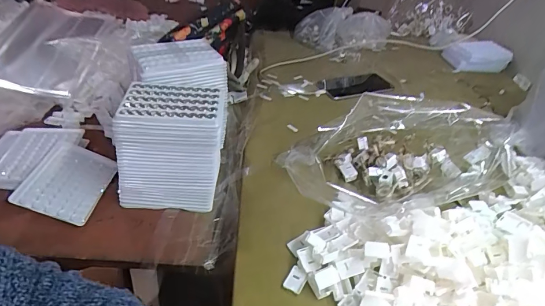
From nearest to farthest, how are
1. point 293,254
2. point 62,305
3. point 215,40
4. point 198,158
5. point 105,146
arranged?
1. point 62,305
2. point 293,254
3. point 198,158
4. point 105,146
5. point 215,40

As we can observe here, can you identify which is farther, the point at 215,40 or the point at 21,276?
the point at 215,40

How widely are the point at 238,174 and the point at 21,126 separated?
383 mm

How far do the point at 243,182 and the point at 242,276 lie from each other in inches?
6.06

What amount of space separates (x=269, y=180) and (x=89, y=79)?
44.8 cm

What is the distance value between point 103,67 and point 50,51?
0.407 ft

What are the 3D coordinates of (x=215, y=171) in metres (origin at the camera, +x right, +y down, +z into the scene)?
(-0.076, 0.025, 0.502)

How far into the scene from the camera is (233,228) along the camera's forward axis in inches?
19.90

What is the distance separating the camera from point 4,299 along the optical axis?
0.267 metres

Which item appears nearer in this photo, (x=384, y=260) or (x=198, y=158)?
(x=384, y=260)

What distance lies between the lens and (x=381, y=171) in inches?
21.13

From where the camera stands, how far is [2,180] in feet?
1.722

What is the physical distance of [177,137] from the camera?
1.516ft

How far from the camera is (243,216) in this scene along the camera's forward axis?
476mm

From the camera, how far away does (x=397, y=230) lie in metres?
0.396

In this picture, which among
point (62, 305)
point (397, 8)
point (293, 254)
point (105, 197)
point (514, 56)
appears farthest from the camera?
point (397, 8)

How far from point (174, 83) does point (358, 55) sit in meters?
0.550

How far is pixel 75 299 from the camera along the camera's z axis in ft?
0.963

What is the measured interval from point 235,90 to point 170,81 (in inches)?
8.80

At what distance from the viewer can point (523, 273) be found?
0.326 meters

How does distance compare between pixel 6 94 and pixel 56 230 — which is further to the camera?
pixel 6 94

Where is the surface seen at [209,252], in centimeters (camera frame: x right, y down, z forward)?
(-8.0, 12.7, 47.8)

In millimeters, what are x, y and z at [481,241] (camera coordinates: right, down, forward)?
(222, 95, 401)
